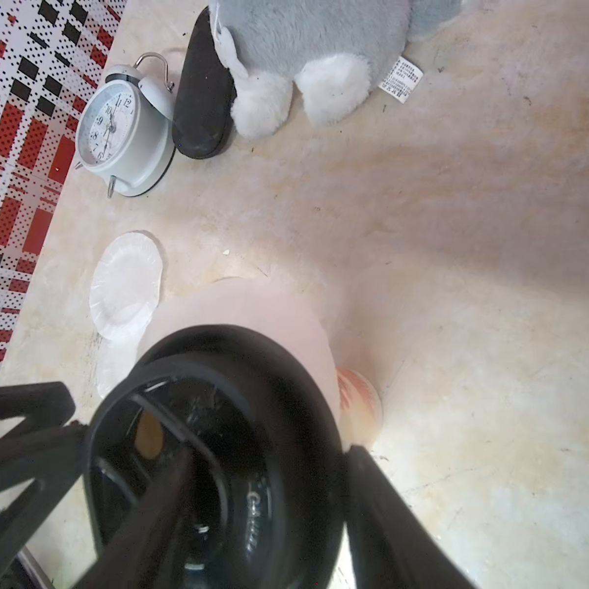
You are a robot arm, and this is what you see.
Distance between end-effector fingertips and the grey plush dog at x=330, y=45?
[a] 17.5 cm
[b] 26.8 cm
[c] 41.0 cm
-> [b]
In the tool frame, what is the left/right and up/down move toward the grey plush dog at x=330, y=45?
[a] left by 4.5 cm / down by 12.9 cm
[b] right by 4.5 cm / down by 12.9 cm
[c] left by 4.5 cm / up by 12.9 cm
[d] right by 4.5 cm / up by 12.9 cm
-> [d]
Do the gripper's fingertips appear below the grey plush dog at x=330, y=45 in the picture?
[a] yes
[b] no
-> [a]
